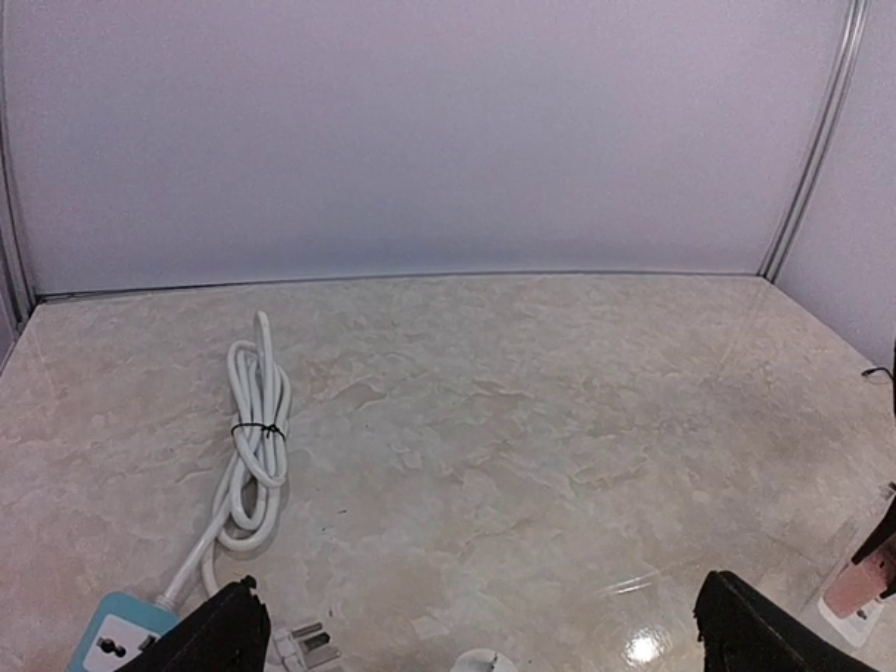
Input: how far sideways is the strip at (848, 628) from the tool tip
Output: right by 9.7 inches
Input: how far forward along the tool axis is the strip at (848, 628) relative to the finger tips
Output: ~3.1 inches
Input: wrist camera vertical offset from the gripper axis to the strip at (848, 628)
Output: down by 7.3 inches
